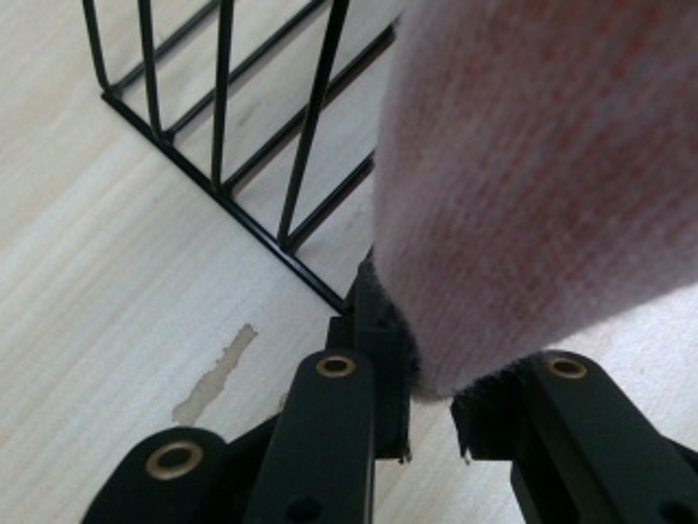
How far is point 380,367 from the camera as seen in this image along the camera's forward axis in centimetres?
8.2

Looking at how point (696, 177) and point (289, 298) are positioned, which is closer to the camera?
point (696, 177)

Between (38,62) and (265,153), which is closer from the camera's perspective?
(265,153)

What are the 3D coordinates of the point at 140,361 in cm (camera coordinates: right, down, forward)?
(-7.1, 3.4, 16.7)

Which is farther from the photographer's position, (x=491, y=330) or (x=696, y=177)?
(x=491, y=330)

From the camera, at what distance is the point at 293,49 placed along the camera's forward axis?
19.5 centimetres

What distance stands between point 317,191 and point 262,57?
63mm

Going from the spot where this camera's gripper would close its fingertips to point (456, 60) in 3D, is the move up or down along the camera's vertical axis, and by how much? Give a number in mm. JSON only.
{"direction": "up", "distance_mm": 32}

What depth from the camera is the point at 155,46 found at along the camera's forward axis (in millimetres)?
200

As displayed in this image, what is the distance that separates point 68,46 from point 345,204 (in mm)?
136

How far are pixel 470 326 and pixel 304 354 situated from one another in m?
0.099

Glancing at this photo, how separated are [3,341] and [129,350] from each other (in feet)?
0.149

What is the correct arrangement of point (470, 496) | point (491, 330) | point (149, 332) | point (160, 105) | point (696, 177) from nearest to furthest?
point (696, 177) < point (491, 330) < point (470, 496) < point (149, 332) < point (160, 105)

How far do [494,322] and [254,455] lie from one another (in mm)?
39

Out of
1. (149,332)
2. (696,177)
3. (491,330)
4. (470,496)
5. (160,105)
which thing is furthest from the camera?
(160,105)

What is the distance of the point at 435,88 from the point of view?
62 millimetres

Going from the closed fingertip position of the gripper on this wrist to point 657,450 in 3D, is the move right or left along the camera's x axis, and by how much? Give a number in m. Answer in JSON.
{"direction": "right", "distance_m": 0.019}

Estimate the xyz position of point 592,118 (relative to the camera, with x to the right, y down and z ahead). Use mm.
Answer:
(25, -15, 47)

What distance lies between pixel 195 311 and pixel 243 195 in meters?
0.045

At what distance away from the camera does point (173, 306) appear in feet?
0.561

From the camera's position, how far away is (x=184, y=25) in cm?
20.0

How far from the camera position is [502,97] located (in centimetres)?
5.4

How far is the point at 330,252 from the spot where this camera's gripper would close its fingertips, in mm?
65

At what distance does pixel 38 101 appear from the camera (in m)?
0.197

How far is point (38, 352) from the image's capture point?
0.560 ft

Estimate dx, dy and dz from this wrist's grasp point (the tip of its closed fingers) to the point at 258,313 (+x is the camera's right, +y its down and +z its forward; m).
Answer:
(-0.048, 0.010, 0.055)

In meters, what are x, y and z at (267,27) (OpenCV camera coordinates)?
(-0.034, -0.097, 0.199)
